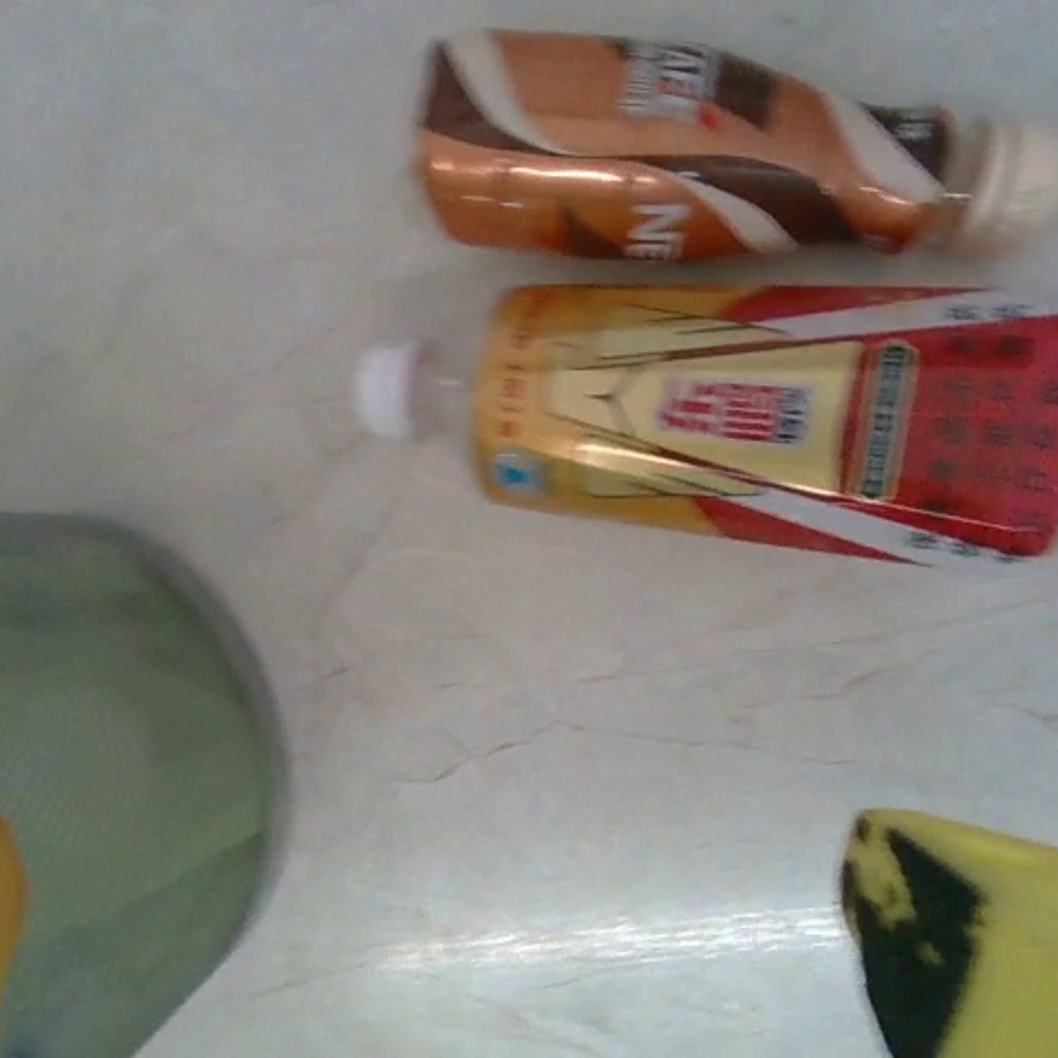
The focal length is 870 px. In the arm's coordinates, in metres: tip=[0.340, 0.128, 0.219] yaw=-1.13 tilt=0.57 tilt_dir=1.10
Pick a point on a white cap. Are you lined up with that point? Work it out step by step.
White cap: at (1021, 186)
Where the gripper would land: (653, 626)
Error right in the picture ≈ 0.094 m
Error up in the picture ≈ 0.116 m
Picture right, in the arm's axes = (cos(yaw), sin(yaw)) = (cos(-1.13), sin(-1.13)) = (0.427, -0.904)
Picture up, in the arm's axes = (-sin(yaw), cos(yaw)) = (0.904, 0.427)
Move = error right × picture right + error up × picture up = 0.094 × (0.427, -0.904) + 0.116 × (0.904, 0.427) = (0.145, -0.035) m
Goal = tip + move = (0.340, 0.128) + (0.145, -0.035) = (0.485, 0.093) m
Length of the move = √(0.145² + (-0.035)²) = 0.149 m
Lined up (within 0.02 m)? 0.149 ≥ 0.02, so no
